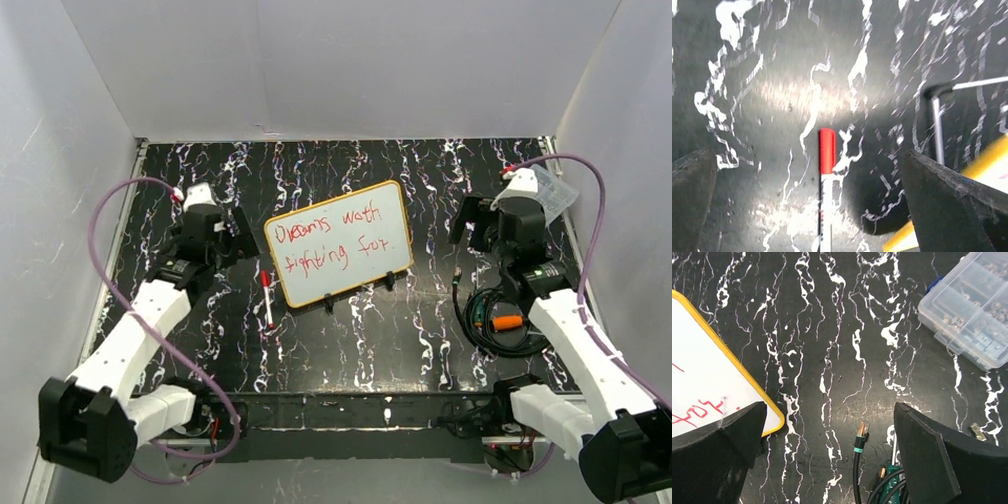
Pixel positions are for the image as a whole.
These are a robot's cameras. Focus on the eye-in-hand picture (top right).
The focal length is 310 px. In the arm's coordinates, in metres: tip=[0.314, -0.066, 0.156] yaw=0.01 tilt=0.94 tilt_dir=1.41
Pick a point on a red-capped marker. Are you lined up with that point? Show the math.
Red-capped marker: pixel (825, 215)
Spot straight below the gripper: (775, 143)
Error right in the picture ≈ 0.047 m
Error up in the picture ≈ -0.068 m
Picture right, in the arm's axes = (cos(yaw), sin(yaw)) = (cos(0.01), sin(0.01)) = (1.000, 0.010)
Picture up, in the arm's axes = (-sin(yaw), cos(yaw)) = (-0.010, 1.000)
Move = error right × picture right + error up × picture up = 0.047 × (1.000, 0.010) + (-0.068) × (-0.010, 1.000) = (0.048, -0.068) m
Target = tip + move = (0.314, -0.066) + (0.048, -0.068) = (0.362, -0.134) m
Length of the move = √(0.048² + (-0.068)²) = 0.083 m
Lined up (within 0.02 m)? 0.083 ≥ 0.02, so no
